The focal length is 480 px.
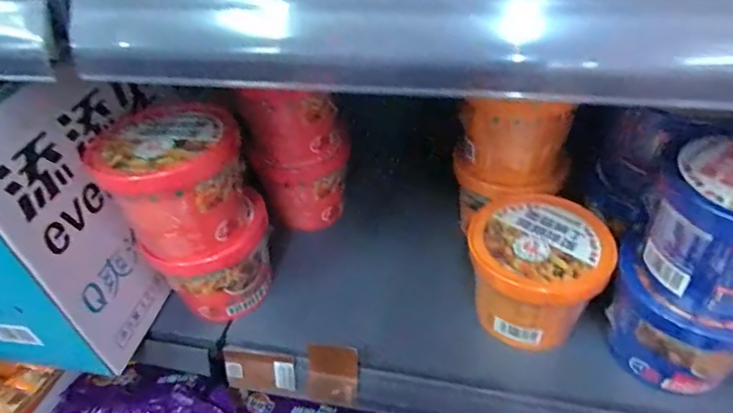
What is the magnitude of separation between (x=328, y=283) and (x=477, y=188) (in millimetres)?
214

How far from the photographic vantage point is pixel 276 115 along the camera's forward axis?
461 mm

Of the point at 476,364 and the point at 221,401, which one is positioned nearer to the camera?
the point at 476,364

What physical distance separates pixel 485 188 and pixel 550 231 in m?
0.08

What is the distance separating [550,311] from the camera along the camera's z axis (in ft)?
1.26

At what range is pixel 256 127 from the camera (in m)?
0.46

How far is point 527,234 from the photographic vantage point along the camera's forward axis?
1.342 ft

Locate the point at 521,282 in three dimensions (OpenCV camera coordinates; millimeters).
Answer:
(122, 60, 375)

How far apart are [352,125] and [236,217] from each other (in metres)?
0.17

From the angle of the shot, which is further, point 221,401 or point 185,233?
point 221,401

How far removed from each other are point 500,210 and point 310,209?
212mm

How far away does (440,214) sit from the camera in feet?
1.84

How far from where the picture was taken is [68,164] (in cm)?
36.5

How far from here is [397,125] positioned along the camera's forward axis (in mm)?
526

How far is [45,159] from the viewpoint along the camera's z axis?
34.5cm

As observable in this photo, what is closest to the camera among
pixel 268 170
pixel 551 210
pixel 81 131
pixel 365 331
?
pixel 81 131

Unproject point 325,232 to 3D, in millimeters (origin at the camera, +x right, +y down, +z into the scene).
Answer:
(-48, 31, 559)

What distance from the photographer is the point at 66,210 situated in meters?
0.36

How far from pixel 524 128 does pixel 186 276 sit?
0.32m

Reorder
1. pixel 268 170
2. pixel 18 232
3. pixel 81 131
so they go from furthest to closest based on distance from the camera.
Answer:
pixel 268 170 → pixel 81 131 → pixel 18 232

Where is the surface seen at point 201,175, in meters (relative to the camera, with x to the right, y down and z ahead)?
(-0.123, -0.023, 0.357)

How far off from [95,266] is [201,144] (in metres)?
0.14

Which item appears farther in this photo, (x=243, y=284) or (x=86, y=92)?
(x=243, y=284)
